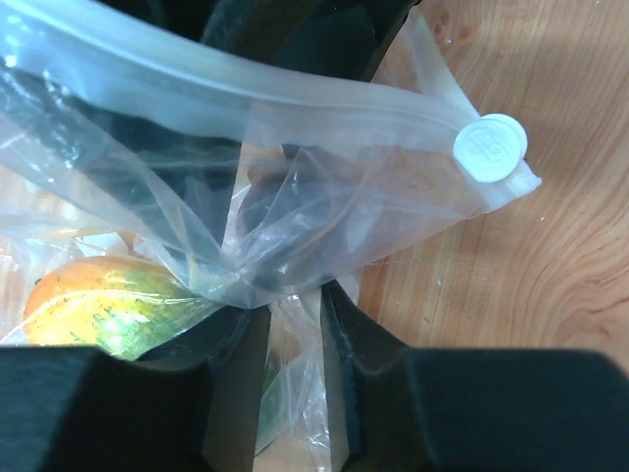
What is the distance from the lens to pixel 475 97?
0.163 metres

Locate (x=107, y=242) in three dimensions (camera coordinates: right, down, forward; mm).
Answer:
(-110, 5, 205)

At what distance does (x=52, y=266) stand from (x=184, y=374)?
0.211 metres

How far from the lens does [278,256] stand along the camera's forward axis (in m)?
0.128

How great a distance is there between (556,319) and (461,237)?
51 mm

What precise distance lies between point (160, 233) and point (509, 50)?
156 millimetres

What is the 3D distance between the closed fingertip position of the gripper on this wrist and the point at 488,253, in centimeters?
8.4

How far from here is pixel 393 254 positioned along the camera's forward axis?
172mm

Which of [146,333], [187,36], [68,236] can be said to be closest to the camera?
[187,36]

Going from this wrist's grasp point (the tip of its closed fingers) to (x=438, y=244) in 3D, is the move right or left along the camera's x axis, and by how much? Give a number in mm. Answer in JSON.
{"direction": "right", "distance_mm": 62}

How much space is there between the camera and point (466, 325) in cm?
16.6

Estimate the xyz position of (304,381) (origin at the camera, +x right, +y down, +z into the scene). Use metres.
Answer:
(-0.004, 0.070, 0.181)

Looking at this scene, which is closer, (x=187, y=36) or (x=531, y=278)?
(x=187, y=36)

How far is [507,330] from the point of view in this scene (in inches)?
6.37

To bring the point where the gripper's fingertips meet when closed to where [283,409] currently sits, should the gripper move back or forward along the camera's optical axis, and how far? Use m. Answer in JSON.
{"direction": "forward", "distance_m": 0.034}

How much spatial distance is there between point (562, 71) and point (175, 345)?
0.175m

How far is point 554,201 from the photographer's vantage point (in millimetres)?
156

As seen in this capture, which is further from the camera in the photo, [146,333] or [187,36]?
[146,333]

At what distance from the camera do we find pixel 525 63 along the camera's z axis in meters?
0.158

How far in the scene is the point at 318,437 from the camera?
0.182 m

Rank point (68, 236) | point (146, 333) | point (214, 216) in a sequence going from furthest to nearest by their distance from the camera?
point (68, 236)
point (146, 333)
point (214, 216)

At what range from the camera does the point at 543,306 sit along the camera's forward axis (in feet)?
0.519

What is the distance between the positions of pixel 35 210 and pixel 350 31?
203 mm

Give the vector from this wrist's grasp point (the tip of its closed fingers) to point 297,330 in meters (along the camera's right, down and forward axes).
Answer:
(0.000, 0.026, 0.031)

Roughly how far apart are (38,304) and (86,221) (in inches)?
2.79

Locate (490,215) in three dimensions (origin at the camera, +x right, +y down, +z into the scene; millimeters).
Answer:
(76, -7, 162)

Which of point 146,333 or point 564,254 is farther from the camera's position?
point 564,254
